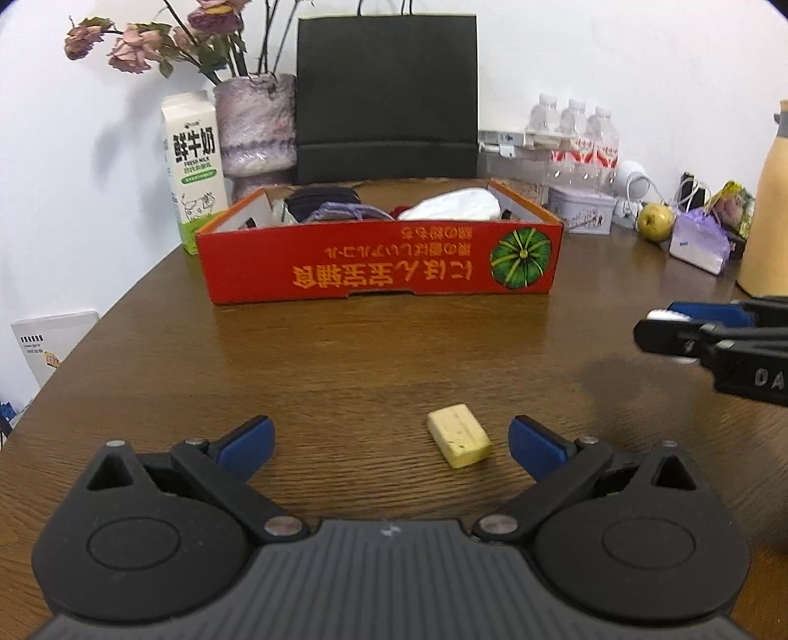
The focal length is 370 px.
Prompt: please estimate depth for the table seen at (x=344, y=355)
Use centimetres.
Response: Roughly 25 cm from the viewpoint.

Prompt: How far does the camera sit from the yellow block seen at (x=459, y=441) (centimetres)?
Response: That's 17 cm.

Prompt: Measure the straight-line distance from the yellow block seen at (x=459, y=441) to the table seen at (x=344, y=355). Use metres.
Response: Just about 0.11 m.

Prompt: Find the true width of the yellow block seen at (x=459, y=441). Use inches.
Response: 1 in or so.

